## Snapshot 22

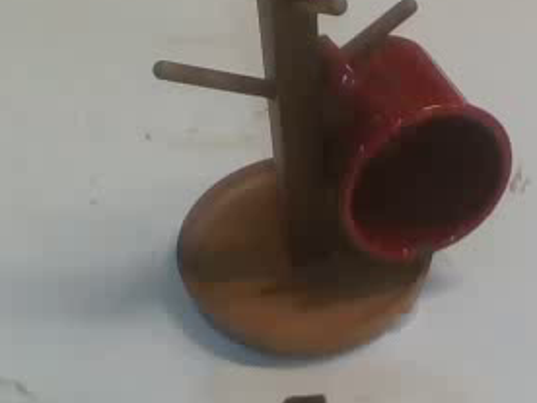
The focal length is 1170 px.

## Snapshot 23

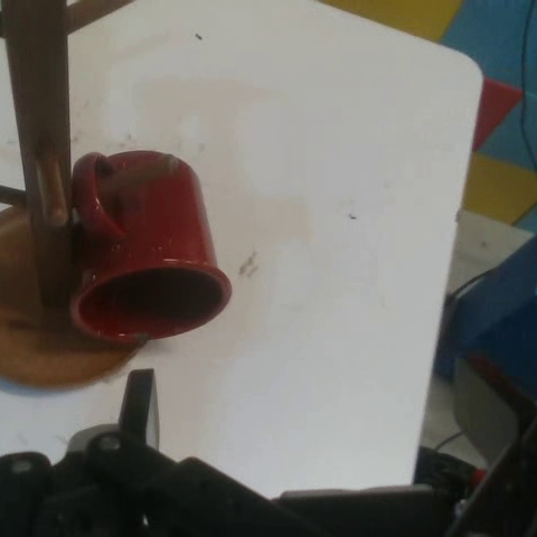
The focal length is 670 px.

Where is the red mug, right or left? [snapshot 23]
left
